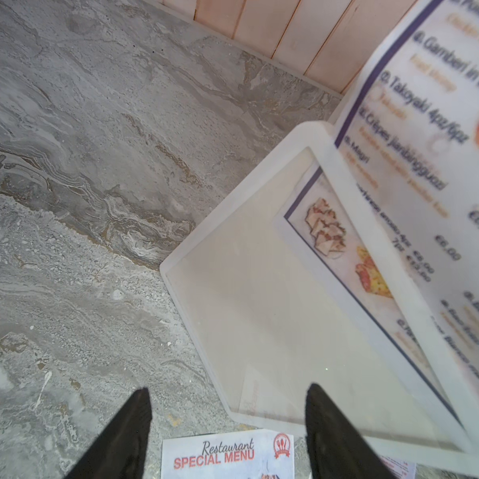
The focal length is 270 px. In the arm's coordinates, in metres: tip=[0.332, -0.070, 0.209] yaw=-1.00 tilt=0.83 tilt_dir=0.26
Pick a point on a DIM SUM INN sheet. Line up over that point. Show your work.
DIM SUM INN sheet: pixel (478, 127)
Spot straight below the gripper: (168, 357)
Offset right in the image: about 0.067 m
Offset up in the image: about 0.080 m
Image right, in the arm's axes = (cos(yaw), sin(yaw)) = (cos(-1.00), sin(-1.00)) = (0.540, -0.841)
Image up, in the arm's axes = (-sin(yaw), cos(yaw)) = (0.841, 0.540)
Move = offset right * image right + offset up * image up = 0.067 * (0.540, -0.841) + 0.080 * (0.841, 0.540) = (0.103, -0.013) m
Goal = tip + move = (0.332, -0.070) + (0.103, -0.013) = (0.435, -0.083) m
Length of the move = sqrt(0.103^2 + (-0.013)^2) = 0.104 m
Lined up already (within 0.02 m)? 0.104 >= 0.02, so no
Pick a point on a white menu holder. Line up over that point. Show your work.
White menu holder: pixel (272, 333)
Spot straight below the gripper: (168, 357)
Offset right in the image: about 0.058 m
Offset up in the image: about 0.021 m
Image right, in the arm's axes = (cos(yaw), sin(yaw)) = (cos(-1.00), sin(-1.00)) = (0.540, -0.841)
Image up, in the arm's axes = (-sin(yaw), cos(yaw)) = (0.841, 0.540)
Move = offset right * image right + offset up * image up = 0.058 * (0.540, -0.841) + 0.021 * (0.841, 0.540) = (0.049, -0.037) m
Goal = tip + move = (0.332, -0.070) + (0.049, -0.037) = (0.381, -0.107) m
Length of the move = sqrt(0.049^2 + (-0.037)^2) = 0.061 m
Lined up already (within 0.02 m)? 0.061 >= 0.02, so no
